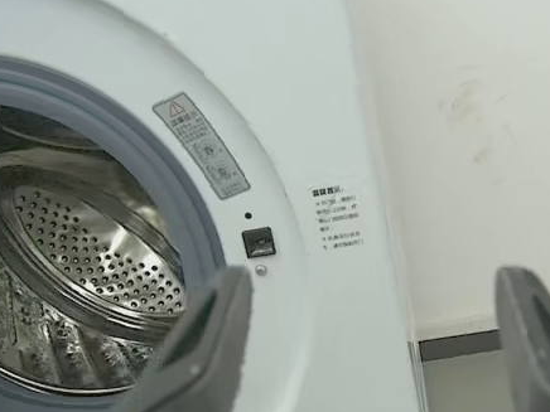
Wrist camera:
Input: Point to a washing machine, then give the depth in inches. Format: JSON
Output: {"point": [62, 15], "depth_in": 18}
